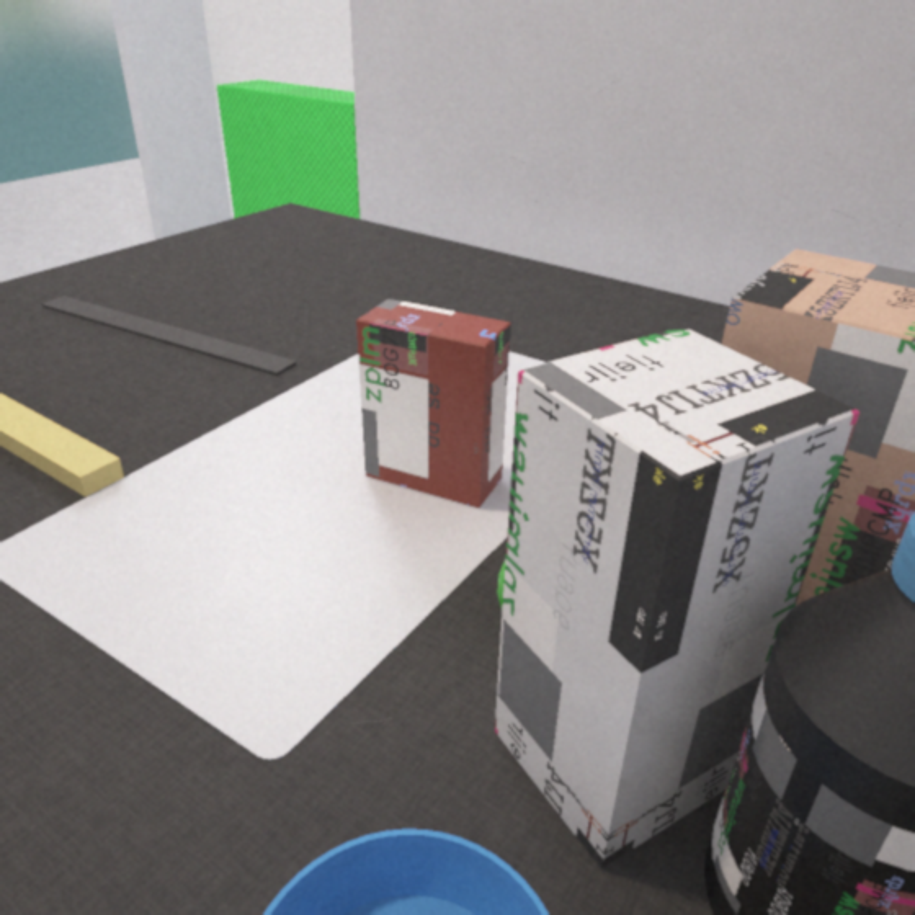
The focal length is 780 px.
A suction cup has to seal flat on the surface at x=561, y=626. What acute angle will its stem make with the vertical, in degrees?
90 deg
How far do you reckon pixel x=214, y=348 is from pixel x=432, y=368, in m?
0.26 m
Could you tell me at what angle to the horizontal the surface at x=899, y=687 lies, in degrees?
54 deg
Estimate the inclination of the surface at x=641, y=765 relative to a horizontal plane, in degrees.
90 deg
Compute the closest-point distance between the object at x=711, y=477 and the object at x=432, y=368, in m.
0.13 m
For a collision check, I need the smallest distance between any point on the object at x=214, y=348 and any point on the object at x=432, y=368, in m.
0.13 m
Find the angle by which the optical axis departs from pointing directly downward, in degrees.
58 deg
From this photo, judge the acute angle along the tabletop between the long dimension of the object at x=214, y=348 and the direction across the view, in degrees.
29 deg
